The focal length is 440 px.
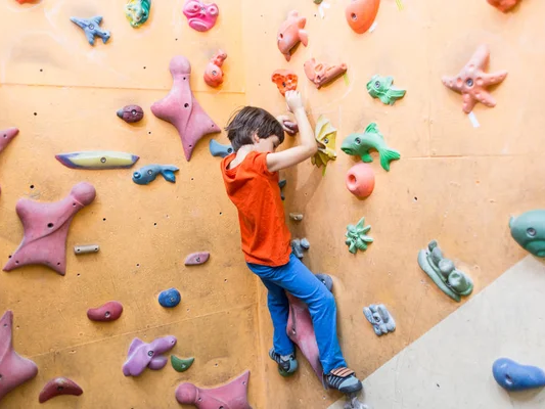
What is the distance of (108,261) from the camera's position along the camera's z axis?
1.99 meters

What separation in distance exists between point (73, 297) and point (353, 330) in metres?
1.22

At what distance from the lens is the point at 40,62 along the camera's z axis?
184 cm

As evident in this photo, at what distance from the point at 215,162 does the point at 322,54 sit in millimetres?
756

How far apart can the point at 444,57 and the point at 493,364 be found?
2.88 ft

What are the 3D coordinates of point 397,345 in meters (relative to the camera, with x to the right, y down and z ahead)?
(0.44, 0.49, 1.53)

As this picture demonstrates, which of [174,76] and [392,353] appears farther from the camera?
[174,76]

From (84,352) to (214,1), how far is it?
1.74m

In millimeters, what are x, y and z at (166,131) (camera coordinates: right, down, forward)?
(-494, -340, 2044)

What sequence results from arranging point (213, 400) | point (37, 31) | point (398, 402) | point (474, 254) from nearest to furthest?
point (474, 254)
point (398, 402)
point (37, 31)
point (213, 400)

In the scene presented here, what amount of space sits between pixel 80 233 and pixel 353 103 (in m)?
1.29

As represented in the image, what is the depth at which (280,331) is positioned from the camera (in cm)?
200

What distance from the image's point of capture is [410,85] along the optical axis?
136 centimetres

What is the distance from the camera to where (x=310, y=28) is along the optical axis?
1.75 metres

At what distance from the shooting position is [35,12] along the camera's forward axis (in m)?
1.82

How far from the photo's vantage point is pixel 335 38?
1622mm

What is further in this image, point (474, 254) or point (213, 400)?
point (213, 400)

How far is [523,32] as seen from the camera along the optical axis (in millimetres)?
1064

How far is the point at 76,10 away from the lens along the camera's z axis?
187 centimetres

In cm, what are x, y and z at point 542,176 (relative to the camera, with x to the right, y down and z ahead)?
(66, -7, 106)

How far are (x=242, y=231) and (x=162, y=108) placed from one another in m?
0.68

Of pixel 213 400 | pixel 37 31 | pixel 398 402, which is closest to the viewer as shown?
pixel 398 402

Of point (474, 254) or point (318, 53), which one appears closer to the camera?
point (474, 254)
